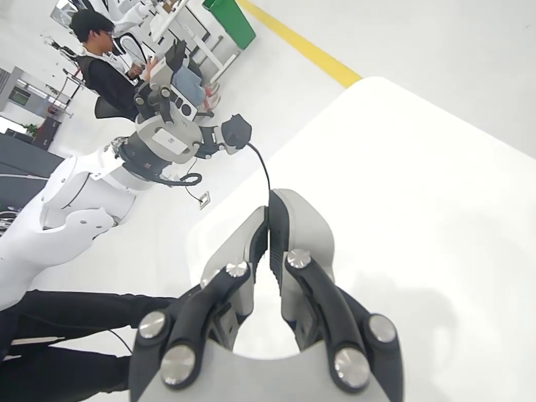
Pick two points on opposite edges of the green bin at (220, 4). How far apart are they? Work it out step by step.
True size ≈ 21.1 cm
Opposite edges: (221, 25), (239, 8)
Size in pixels = √((239 - 221)² + (25 - 8)²) = 25 px
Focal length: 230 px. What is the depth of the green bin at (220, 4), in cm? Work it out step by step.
Depth = focal length · true size / size in pixels = 230 · 21.1 / 25 = 194.1 cm
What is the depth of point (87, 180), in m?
0.293
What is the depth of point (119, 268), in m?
2.145
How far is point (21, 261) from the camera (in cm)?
34.2
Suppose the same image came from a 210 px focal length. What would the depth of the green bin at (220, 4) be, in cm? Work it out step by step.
Depth = focal length · true size / size in pixels = 210 · 21.1 / 25 = 177.2 cm
